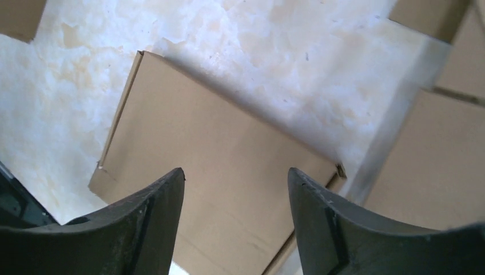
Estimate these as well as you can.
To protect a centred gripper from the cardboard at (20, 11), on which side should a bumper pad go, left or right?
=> Left.
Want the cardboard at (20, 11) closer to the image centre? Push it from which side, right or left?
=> Left.
